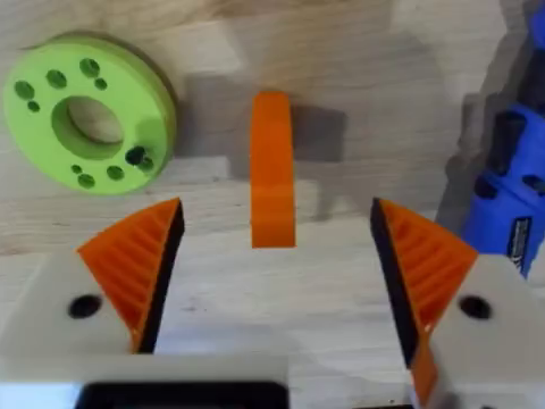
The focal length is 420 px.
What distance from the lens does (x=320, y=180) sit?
0.873 feet

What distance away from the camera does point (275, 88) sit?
0.759 ft

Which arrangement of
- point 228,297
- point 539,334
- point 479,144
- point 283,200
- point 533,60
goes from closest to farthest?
point 539,334, point 283,200, point 533,60, point 479,144, point 228,297

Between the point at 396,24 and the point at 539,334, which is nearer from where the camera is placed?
the point at 539,334

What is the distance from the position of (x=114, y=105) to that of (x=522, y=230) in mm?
234

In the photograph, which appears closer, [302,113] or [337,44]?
[337,44]

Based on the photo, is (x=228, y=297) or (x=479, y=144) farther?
(x=228, y=297)

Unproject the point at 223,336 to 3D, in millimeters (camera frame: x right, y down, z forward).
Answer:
(-42, 113, 356)

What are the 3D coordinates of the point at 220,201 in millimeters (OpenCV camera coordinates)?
(-34, -2, 275)

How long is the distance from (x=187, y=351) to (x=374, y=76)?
277 mm

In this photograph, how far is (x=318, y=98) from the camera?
9.25 inches

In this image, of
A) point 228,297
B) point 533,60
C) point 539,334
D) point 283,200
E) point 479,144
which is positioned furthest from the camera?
point 228,297

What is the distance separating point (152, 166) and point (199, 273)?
10.5 cm

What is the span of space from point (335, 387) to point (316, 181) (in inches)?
9.29

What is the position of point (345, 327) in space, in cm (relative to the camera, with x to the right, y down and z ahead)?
(6.1, 10.3, 35.0)

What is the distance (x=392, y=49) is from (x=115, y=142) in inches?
6.55

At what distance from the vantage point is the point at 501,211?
0.763 ft

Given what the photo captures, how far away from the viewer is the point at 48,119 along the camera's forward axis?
22.0 centimetres

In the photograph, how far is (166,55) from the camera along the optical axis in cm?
22.1

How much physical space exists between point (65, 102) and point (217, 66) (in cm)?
8.6

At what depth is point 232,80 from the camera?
0.229 m

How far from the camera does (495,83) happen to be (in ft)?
0.754

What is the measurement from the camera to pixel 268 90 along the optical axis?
0.761 ft
